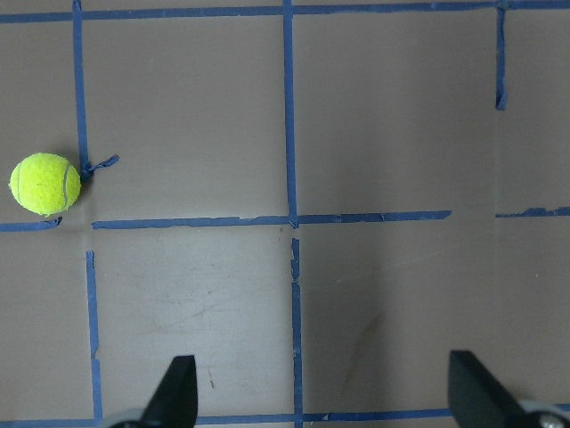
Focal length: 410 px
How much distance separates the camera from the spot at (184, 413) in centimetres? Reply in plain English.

Around 13.0 cm.

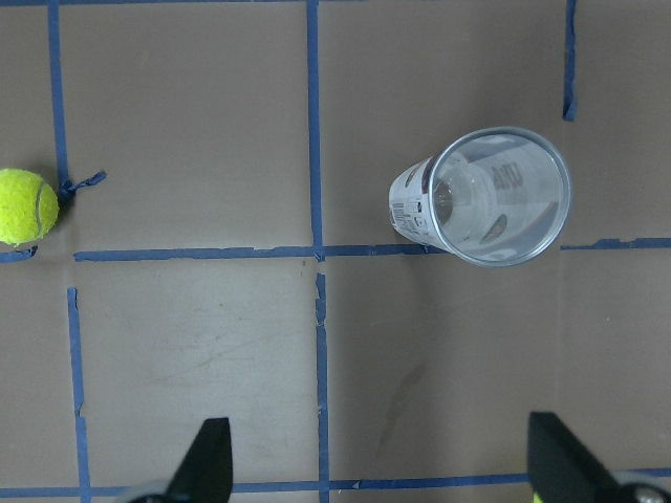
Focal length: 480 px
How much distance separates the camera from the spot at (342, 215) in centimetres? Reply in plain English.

Around 47.0 cm.

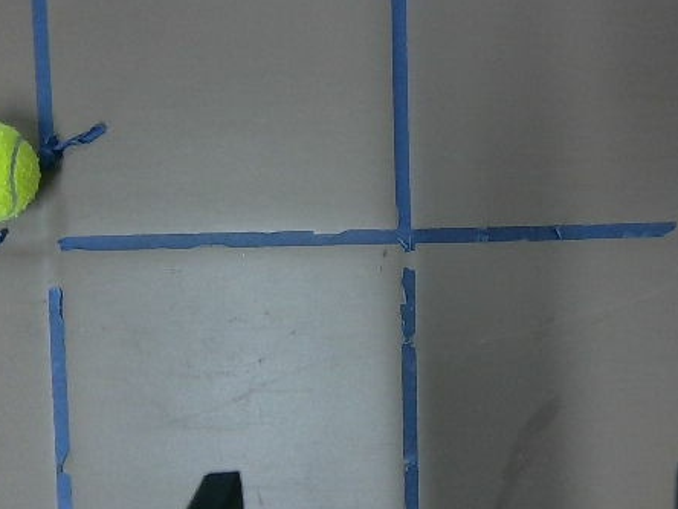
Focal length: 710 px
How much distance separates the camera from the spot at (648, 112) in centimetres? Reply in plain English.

Around 46.0 cm.

